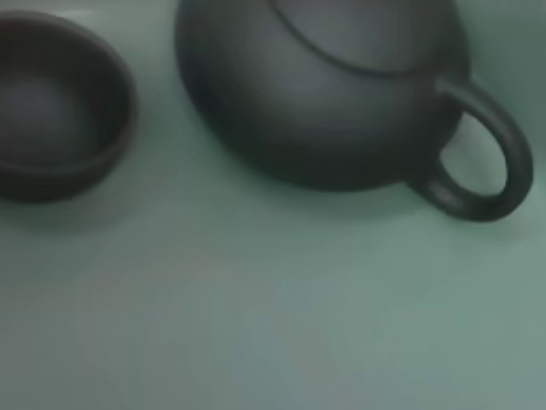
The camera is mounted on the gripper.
Q: does the spot at [397, 293] sit further than 50 cm away from the lens
True or false?
A: False
Q: What's the straight distance from the spot at [397, 293] over to the spot at [242, 385]?
A: 5.4 cm
Q: What distance is the spot at [242, 385] from the camera at?
A: Estimated at 32.1 cm.
